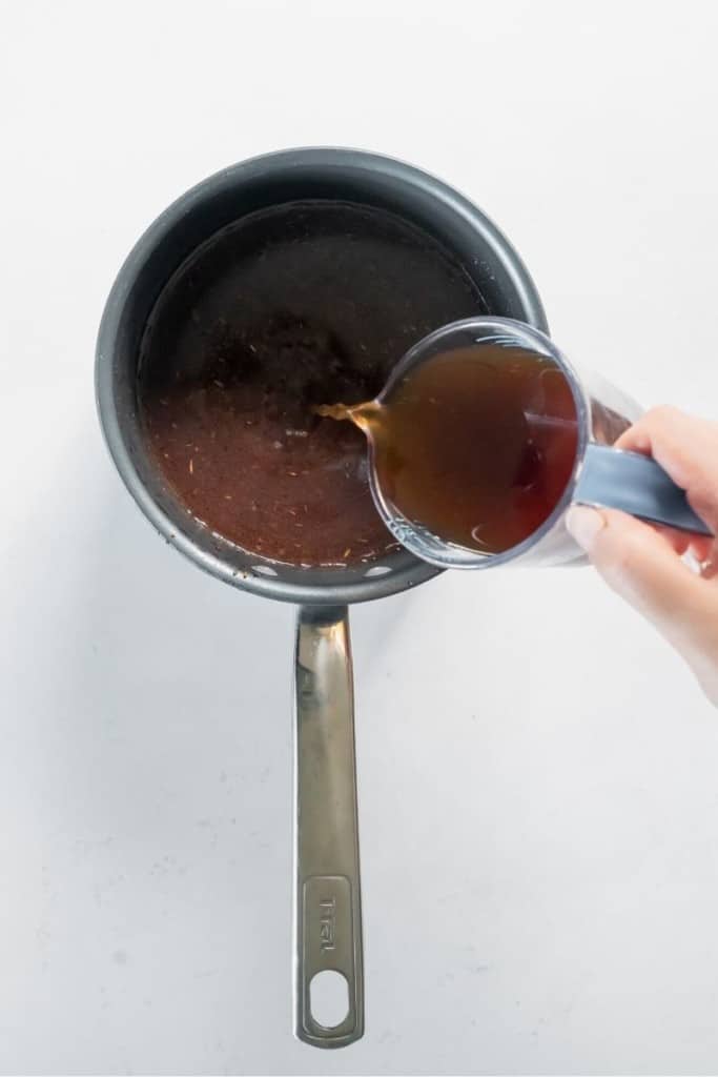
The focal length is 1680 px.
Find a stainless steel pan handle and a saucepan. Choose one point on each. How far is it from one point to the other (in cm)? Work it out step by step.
Stainless steel pan handle: at (327, 826), depth: about 66.2 cm
Saucepan: at (283, 582), depth: about 65.2 cm
Difference across the image: about 9.8 cm
Depth difference = 66.2 - 65.2 = 1.0 cm
Distance = sqrt(difference across the image^2 + depth difference^2) = sqrt(9.8^2 + 1.0^2) = 9.9 cm
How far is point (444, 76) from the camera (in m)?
0.771
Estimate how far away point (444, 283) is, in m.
0.707
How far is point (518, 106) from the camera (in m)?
0.774
